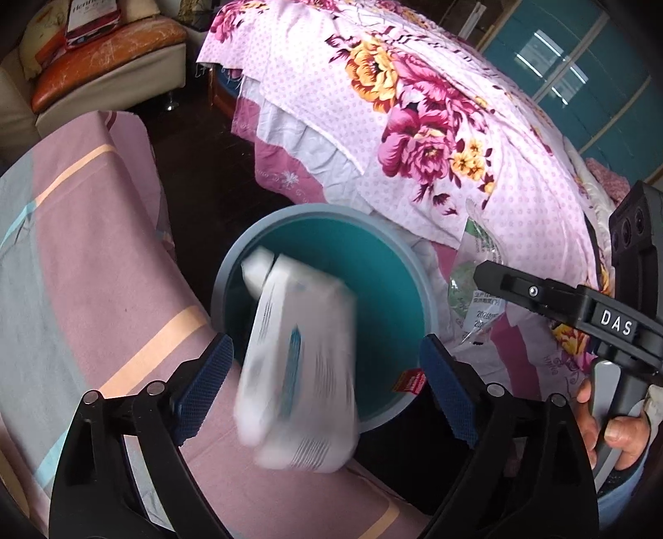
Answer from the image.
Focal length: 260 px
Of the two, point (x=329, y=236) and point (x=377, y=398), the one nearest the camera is point (x=377, y=398).
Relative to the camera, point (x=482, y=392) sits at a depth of 66 mm.
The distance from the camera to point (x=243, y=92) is 440 mm.
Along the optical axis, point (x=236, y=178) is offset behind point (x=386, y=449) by 274 mm.
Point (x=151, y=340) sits 130 mm from the camera.
